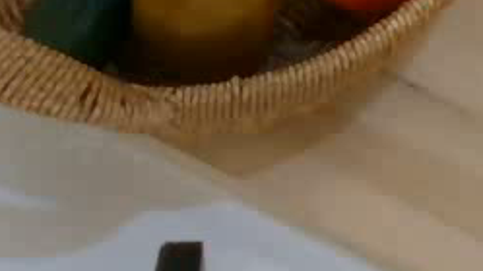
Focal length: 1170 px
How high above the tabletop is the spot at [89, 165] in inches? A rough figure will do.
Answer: 0 inches
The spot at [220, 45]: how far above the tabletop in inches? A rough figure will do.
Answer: 2 inches
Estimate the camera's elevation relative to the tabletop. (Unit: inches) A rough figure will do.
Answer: 17 inches
